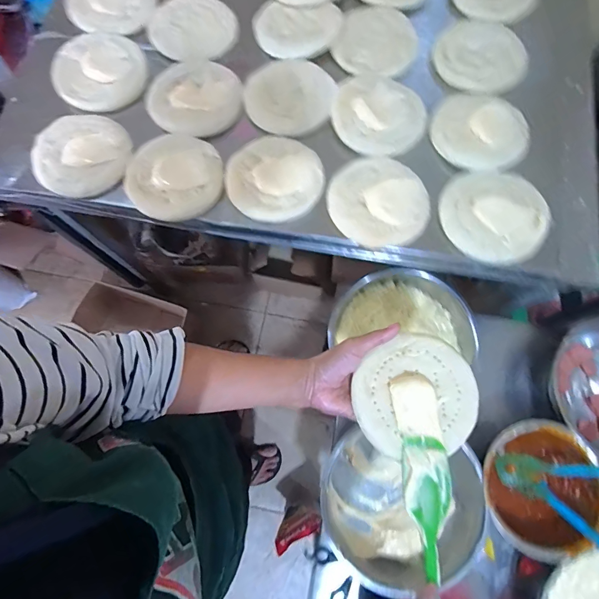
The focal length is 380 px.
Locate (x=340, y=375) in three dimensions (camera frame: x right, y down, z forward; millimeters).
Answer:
(47, 88, 444)

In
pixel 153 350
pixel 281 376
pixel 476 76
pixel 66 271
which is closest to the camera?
pixel 153 350

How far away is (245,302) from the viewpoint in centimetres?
136.4

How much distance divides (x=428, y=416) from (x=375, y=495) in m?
0.332

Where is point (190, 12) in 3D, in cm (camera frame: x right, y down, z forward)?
(-18.7, -49.5, 66.0)

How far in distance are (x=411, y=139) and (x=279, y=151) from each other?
0.679 ft

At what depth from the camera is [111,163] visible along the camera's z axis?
0.577 metres

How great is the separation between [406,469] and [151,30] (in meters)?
0.794

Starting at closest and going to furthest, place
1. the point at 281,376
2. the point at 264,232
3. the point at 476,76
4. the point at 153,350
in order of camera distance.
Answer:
the point at 153,350
the point at 281,376
the point at 264,232
the point at 476,76

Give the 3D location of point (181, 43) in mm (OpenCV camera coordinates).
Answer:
(-201, -440, 657)

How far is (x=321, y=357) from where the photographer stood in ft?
1.478

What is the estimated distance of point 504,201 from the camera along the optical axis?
554 millimetres

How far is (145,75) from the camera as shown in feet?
2.103

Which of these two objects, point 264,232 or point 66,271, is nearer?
point 264,232

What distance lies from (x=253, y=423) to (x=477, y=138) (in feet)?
3.360

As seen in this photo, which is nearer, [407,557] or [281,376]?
[281,376]

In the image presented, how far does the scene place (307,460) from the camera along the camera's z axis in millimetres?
1191

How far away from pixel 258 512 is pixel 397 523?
63.4 cm

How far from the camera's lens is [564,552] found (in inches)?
23.50

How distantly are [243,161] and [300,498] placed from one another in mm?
994

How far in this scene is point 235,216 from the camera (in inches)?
22.60

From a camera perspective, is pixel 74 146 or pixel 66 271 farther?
pixel 66 271

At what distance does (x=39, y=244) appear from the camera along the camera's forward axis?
43.49 inches
